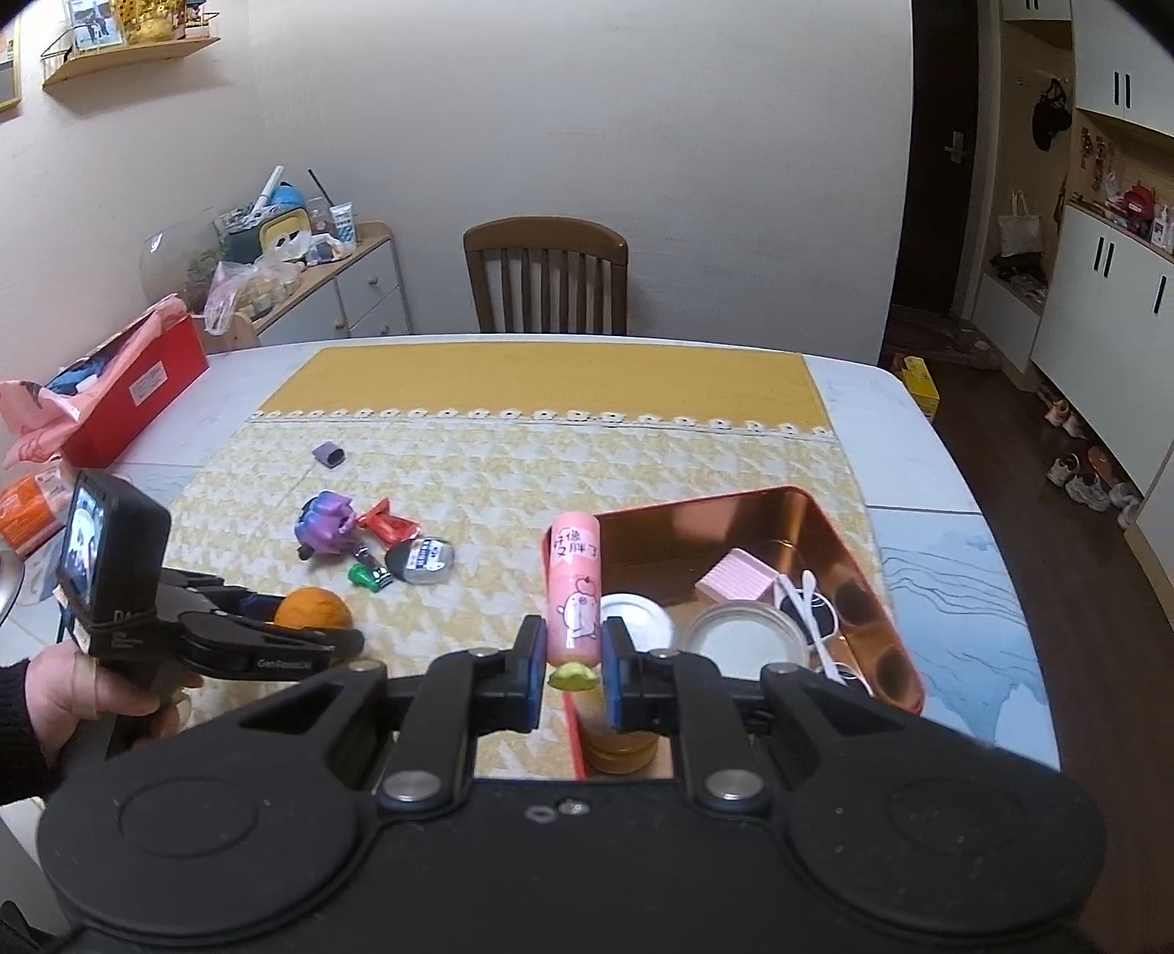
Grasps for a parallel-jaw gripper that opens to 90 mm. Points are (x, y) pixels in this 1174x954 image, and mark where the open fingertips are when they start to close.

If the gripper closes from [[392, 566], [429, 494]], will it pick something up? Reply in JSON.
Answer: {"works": false, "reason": "finger_hits_object"}

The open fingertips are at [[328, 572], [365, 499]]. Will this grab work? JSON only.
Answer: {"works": true}

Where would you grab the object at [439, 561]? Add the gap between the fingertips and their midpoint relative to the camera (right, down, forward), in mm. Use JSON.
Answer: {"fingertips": [[351, 558], [356, 503]], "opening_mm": 65, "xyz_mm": [-179, 23, 416]}

